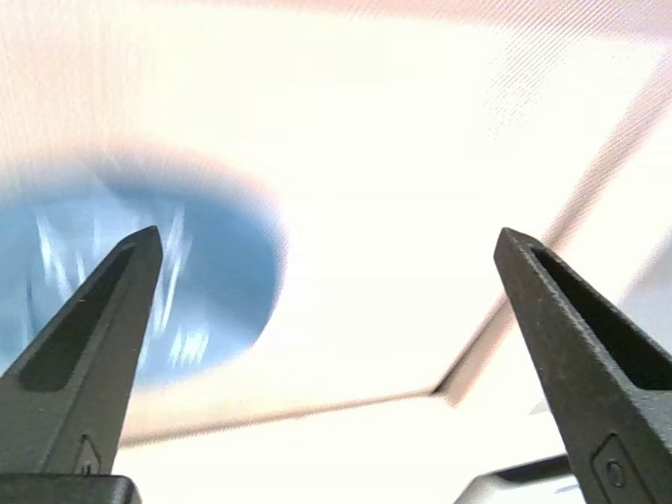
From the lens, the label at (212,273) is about 146 millimetres away.
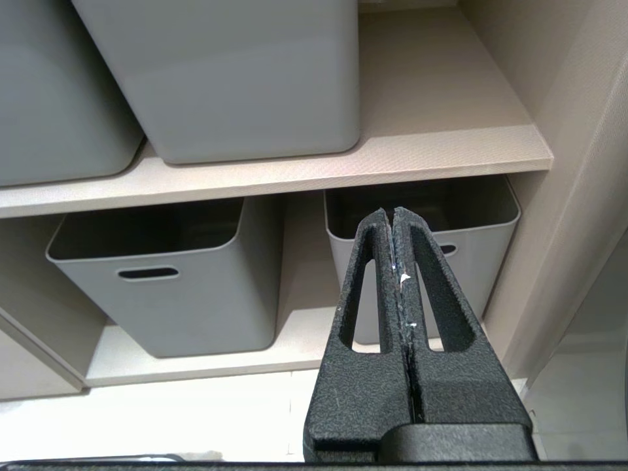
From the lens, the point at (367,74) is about 593 millimetres away.
